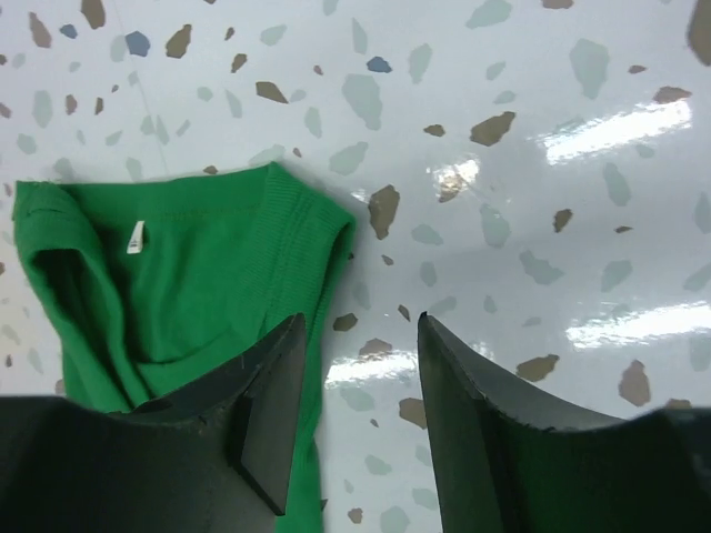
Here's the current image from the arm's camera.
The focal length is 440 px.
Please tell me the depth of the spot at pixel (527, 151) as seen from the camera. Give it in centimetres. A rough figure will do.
Looks like 18 cm.
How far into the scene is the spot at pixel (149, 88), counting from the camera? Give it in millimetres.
I'd estimate 227 mm.
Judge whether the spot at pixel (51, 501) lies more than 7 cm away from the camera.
Nope
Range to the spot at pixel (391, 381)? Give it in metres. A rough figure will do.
The depth is 0.22 m.
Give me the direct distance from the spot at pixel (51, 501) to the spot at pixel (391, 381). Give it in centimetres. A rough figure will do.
19 cm or so.
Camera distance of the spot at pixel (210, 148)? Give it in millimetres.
Close to 224 mm.
